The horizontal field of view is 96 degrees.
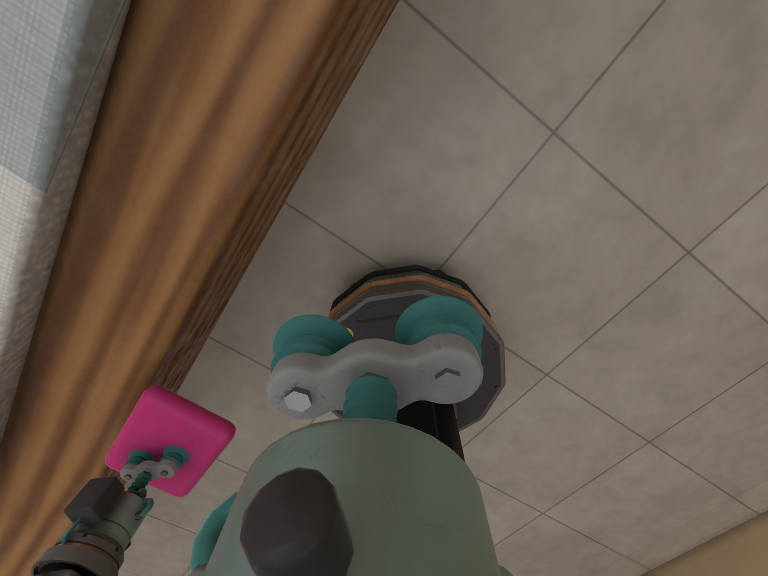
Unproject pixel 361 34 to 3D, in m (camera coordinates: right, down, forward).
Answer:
(-0.026, -0.296, 0.403)

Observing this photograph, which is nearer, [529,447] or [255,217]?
[255,217]

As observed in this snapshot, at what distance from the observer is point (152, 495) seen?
5.496 ft

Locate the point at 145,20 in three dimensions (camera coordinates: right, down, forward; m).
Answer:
(-0.200, -0.224, 0.289)

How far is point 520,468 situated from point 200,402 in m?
1.400

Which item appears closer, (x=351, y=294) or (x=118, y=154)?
(x=118, y=154)

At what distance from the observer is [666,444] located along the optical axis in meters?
1.442

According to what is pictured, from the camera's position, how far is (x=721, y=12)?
2.717 ft

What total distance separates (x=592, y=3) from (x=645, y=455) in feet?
5.445

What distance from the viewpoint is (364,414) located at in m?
0.092

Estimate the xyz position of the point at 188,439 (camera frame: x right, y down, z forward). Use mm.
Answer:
(-241, 187, 425)

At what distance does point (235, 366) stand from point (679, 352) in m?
1.642

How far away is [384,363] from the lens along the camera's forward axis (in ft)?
0.345

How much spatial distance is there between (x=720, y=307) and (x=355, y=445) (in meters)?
1.589

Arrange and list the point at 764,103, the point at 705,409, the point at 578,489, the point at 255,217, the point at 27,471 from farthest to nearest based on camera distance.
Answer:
the point at 578,489 → the point at 705,409 → the point at 764,103 → the point at 27,471 → the point at 255,217

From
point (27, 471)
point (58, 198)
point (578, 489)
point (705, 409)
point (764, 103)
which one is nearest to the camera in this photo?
point (58, 198)

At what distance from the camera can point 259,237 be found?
587 millimetres

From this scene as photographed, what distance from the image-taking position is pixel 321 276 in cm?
115.3

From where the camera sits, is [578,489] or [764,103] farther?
[578,489]

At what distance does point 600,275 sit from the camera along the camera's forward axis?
112.6 cm

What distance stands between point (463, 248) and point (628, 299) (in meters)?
0.596

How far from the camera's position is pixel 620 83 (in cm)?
89.6

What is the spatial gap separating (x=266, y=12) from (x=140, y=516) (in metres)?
0.509
